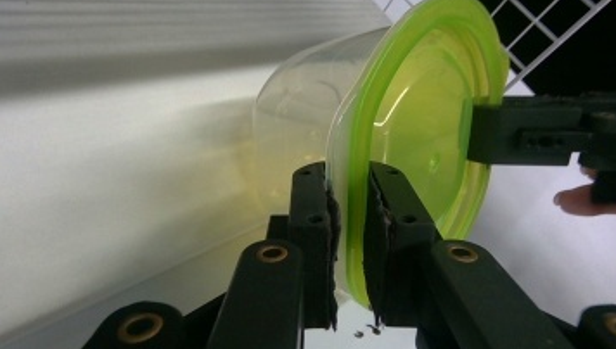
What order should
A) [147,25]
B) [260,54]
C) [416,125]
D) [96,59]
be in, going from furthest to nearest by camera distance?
1. [260,54]
2. [147,25]
3. [96,59]
4. [416,125]

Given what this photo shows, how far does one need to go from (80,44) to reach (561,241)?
0.34 metres

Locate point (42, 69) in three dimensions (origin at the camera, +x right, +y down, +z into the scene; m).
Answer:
(-0.103, -0.041, 0.146)

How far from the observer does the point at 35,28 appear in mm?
155

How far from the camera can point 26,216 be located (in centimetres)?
11.6

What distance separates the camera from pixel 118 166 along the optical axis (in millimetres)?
139

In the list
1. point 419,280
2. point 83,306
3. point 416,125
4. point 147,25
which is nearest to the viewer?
point 419,280

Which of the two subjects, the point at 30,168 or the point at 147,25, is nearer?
the point at 30,168

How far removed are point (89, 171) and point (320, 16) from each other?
0.662ft

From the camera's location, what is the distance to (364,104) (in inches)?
3.82

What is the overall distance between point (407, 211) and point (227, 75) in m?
0.14

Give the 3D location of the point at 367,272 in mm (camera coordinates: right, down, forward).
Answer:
(15, 25, 94)

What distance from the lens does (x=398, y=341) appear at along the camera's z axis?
0.557 ft

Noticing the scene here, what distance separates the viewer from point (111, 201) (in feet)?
0.43

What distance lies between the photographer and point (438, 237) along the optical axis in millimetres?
80

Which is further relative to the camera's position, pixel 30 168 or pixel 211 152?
pixel 211 152

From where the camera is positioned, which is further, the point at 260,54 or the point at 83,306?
the point at 260,54

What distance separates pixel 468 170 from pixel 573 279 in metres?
0.17

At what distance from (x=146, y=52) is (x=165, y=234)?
0.303 feet

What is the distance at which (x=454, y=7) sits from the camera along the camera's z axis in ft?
0.38

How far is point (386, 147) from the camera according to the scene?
13.4 centimetres

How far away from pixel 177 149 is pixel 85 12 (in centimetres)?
8.1

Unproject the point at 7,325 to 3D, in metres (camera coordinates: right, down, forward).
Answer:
(-0.081, 0.041, 0.100)
